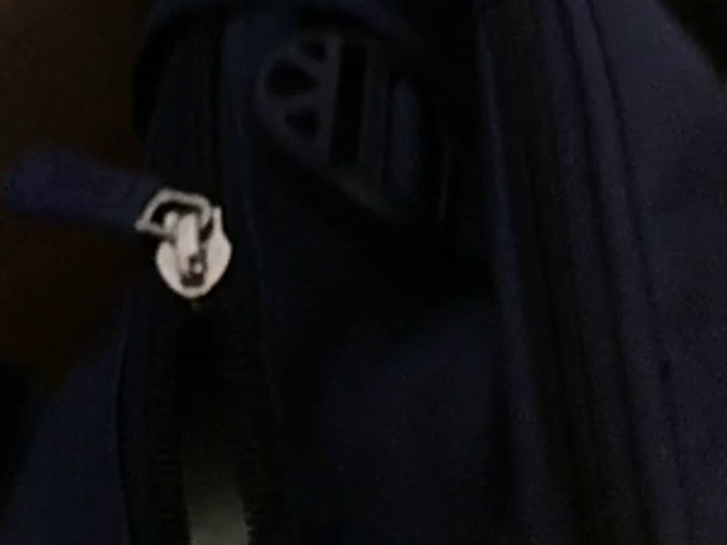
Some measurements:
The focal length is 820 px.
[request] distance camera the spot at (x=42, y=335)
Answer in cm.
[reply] 16.0
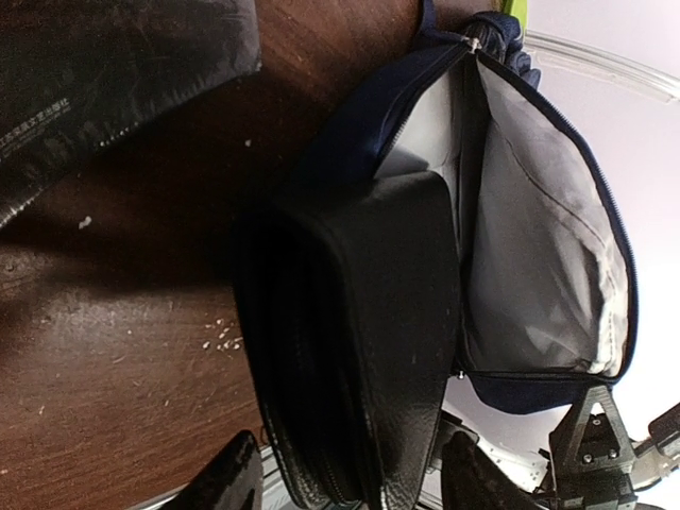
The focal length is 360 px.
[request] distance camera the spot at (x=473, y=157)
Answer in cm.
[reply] 29.9
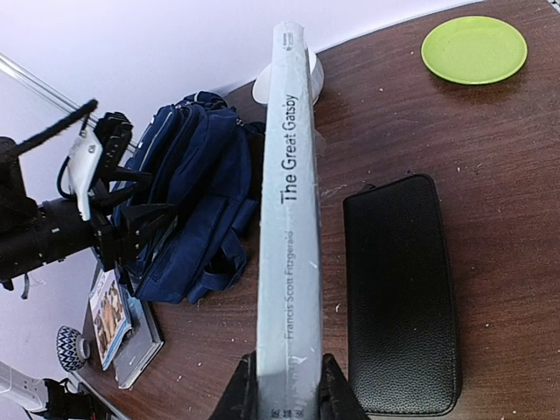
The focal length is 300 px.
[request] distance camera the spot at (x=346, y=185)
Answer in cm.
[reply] 35.3
